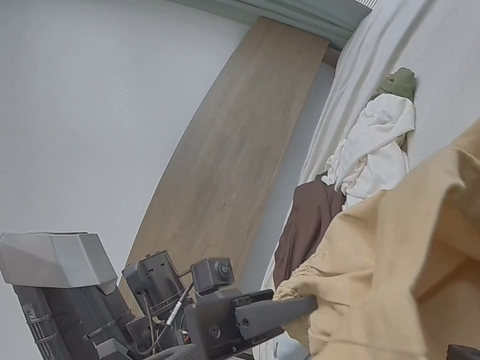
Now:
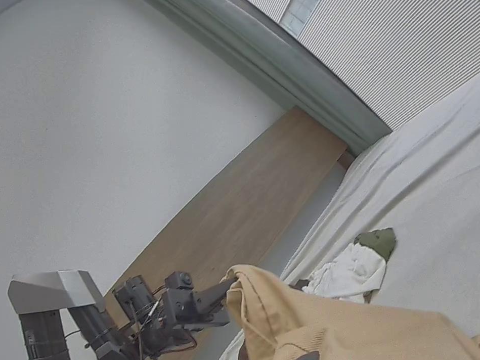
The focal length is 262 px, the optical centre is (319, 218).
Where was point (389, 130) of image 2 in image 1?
[368, 9]
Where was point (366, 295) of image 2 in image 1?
[400, 140]
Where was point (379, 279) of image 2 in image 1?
[409, 119]
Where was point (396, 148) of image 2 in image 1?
[384, 12]
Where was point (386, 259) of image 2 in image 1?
[410, 98]
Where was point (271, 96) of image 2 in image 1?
[231, 17]
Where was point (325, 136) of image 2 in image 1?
[302, 37]
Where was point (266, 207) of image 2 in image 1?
[260, 124]
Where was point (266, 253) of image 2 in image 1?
[276, 169]
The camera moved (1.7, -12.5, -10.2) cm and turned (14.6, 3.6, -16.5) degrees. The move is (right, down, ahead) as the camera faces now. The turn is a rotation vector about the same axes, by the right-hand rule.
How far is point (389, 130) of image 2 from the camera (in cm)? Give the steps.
Same point in image 1: (368, 9)
Lens distortion: too large to triangulate
Depth: about 131.3 cm
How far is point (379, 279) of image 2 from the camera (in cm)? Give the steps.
Same point in image 1: (409, 119)
Lens distortion: too large to triangulate
Depth: about 48.0 cm
